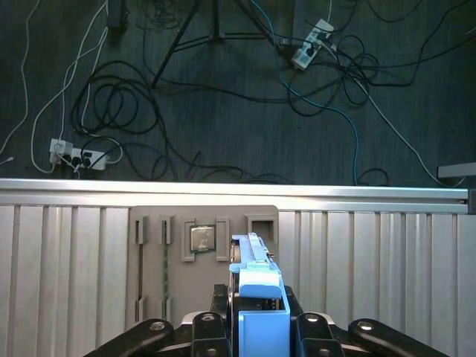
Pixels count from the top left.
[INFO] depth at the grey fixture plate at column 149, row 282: 40.5 centimeters
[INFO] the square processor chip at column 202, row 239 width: 3.3 centimeters
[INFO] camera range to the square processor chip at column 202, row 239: 40.3 centimeters
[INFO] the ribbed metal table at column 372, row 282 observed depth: 42.7 centimeters
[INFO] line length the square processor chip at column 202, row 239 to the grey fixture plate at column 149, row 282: 9.5 centimeters
